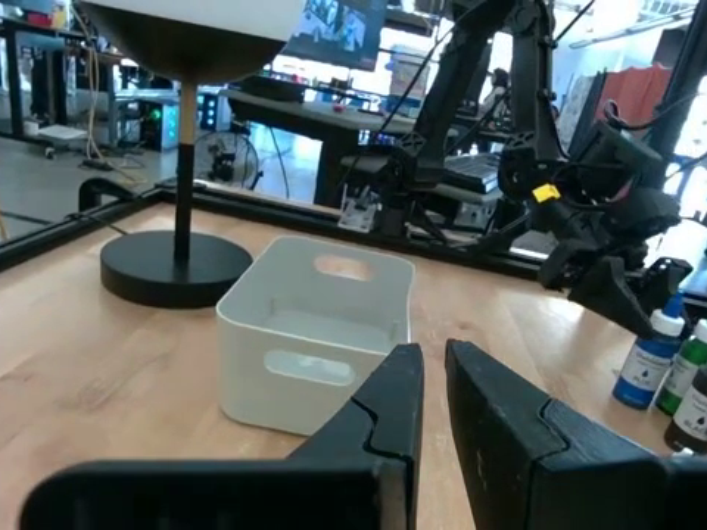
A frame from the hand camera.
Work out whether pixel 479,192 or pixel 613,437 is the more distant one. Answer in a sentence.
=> Pixel 479,192 lies farther out.
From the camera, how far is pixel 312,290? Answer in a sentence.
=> It's about 0.484 meters away.
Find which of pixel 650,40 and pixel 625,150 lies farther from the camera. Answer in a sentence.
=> It's pixel 650,40.
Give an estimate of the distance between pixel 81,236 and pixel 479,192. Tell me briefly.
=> Estimated: 0.708 meters.
